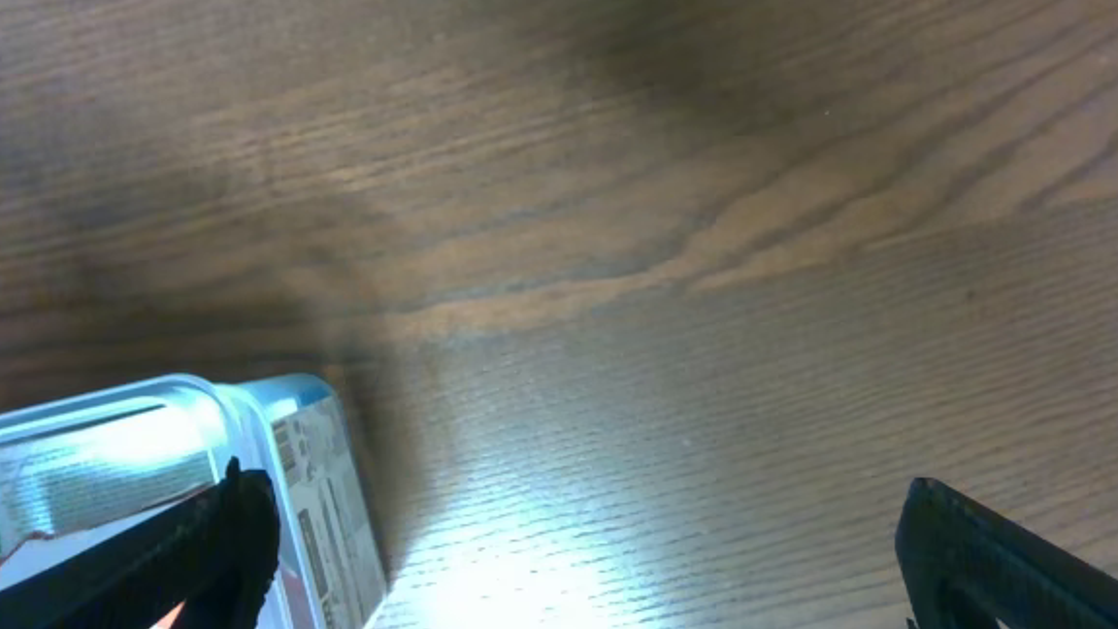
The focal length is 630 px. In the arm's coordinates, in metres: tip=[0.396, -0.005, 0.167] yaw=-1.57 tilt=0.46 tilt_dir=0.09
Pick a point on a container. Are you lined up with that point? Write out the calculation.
Container: at (90, 461)
Where the gripper would land: (606, 391)
Offset right in the picture ≈ -0.179 m
Offset up in the picture ≈ -0.019 m
Picture right, in the arm's axes = (cos(yaw), sin(yaw)) = (cos(-1.57), sin(-1.57)) = (0.001, -1.000)
Picture up, in the arm's axes = (-sin(yaw), cos(yaw)) = (1.000, 0.001)
Move = offset right * picture right + offset up * picture up = -0.179 * (0.001, -1.000) + (-0.019) * (1.000, 0.001) = (-0.019, 0.179) m
New position = tip + move = (0.396, -0.005) + (-0.019, 0.179) = (0.377, 0.174) m
Distance to move = sqrt((-0.019)^2 + 0.179^2) = 0.180 m
Lined up (within 0.02 m)? 0.180 >= 0.02, so no
